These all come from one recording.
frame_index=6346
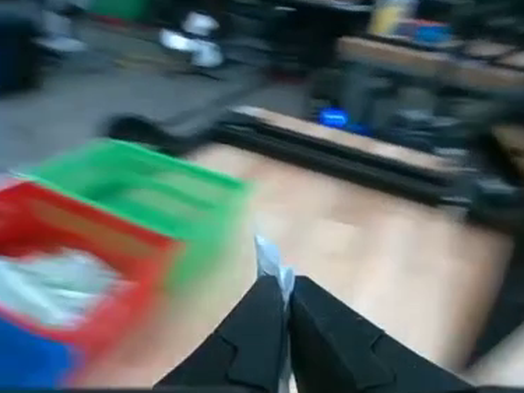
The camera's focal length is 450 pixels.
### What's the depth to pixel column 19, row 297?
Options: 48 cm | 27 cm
27 cm

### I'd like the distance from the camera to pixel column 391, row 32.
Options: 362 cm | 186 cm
186 cm

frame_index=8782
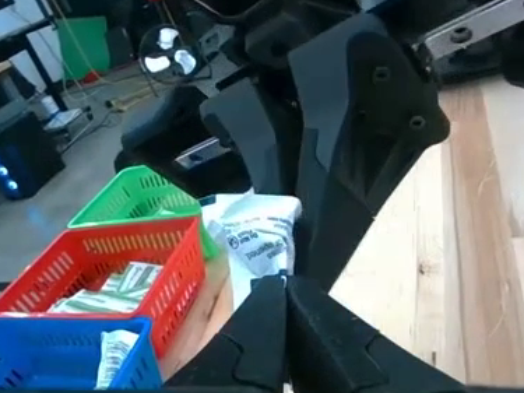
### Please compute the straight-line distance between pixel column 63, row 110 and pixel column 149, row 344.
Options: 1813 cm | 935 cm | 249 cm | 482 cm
482 cm

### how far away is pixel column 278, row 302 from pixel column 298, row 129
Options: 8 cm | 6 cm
8 cm

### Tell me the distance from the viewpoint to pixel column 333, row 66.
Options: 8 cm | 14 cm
14 cm

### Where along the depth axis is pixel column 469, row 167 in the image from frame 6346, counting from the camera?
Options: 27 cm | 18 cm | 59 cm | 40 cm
59 cm

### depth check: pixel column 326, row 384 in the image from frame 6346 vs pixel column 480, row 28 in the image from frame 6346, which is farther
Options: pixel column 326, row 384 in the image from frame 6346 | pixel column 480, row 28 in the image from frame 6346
pixel column 480, row 28 in the image from frame 6346

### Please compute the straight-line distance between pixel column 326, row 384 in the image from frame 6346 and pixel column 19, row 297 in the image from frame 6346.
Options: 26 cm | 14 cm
26 cm

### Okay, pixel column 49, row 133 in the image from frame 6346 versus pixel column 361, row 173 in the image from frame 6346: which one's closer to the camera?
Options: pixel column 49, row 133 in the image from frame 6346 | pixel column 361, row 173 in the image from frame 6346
pixel column 361, row 173 in the image from frame 6346

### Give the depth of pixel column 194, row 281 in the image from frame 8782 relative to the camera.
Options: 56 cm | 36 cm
36 cm

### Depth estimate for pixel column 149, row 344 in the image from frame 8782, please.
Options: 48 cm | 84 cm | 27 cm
27 cm

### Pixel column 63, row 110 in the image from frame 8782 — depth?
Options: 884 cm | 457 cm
457 cm

